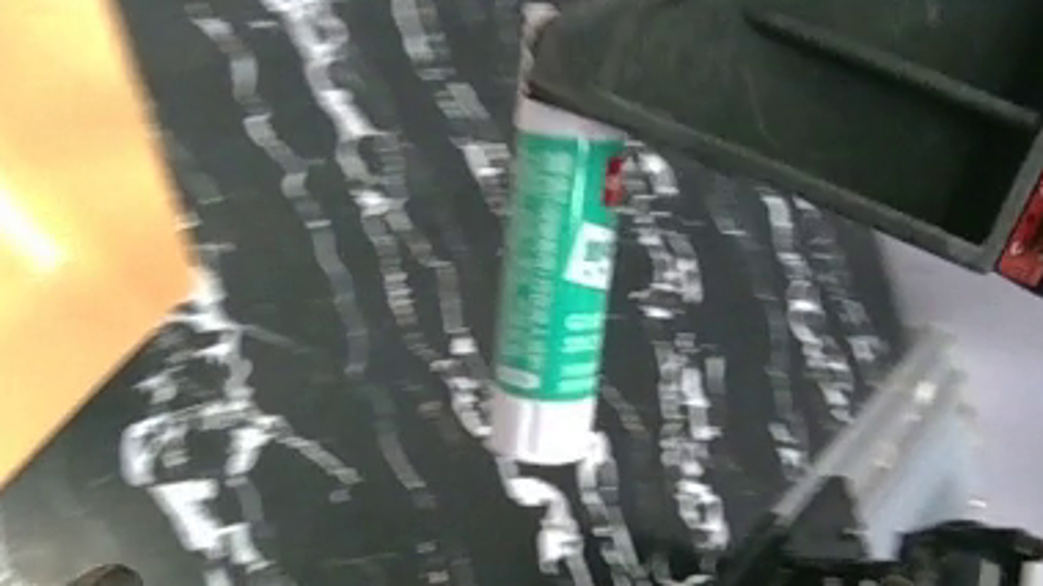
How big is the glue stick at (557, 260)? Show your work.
Real size ~ 6.3 cm
Opposite edges: (537, 464), (572, 116)
Size in the image = sqrt((572 - 537)**2 + (464 - 116)**2) = 350 px
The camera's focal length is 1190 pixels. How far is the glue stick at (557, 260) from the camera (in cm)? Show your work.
Distance = focal length * real size / size in the image = 1190 * 6.3 / 350 = 21.4 cm
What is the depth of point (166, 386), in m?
0.384
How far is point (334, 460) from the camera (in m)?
0.433
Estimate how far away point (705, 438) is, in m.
0.611
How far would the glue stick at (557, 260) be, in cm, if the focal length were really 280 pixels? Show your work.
Distance = focal length * real size / size in the image = 280 * 6.3 / 350 = 5.0 cm
